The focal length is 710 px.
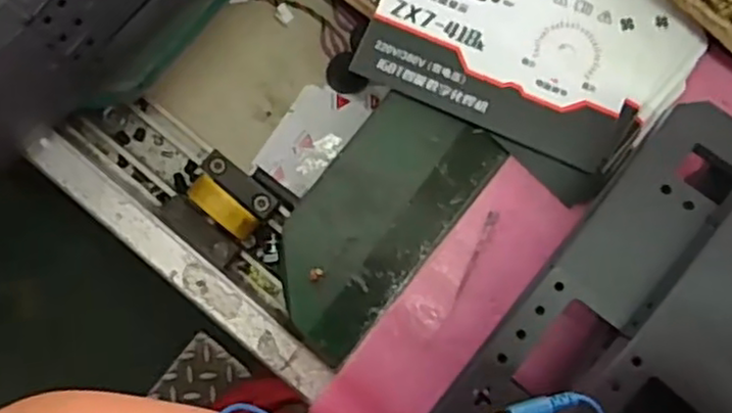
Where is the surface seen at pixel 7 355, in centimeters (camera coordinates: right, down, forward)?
(-61.5, 25.1, 121.0)

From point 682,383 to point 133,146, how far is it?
13.85 inches

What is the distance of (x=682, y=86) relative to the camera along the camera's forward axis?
1.332 ft

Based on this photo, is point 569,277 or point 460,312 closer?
point 569,277

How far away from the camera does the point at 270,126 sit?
19.36 inches

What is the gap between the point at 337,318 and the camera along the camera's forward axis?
396 mm

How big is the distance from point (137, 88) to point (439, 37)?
181 mm

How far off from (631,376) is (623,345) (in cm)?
1.4

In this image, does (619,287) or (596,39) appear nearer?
(619,287)

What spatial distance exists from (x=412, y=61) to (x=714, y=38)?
0.17 m

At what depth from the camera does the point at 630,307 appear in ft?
1.07

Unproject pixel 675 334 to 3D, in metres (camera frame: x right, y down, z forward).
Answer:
(0.131, 0.053, 0.314)

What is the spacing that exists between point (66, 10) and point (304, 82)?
0.635 feet

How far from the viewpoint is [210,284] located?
0.40 meters

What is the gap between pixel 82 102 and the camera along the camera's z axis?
15.55 inches

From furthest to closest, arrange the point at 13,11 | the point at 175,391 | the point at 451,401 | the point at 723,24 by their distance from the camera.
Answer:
the point at 175,391, the point at 723,24, the point at 451,401, the point at 13,11

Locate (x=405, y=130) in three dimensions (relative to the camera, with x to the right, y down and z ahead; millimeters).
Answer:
(22, -45, 409)

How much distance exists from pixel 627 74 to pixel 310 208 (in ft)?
0.63

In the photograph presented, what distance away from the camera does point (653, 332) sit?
1.033 ft

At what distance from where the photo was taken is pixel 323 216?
1.325 ft

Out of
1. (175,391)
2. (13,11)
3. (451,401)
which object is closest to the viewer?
(13,11)

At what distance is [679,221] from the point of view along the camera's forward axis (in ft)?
1.10

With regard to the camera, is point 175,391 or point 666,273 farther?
point 175,391
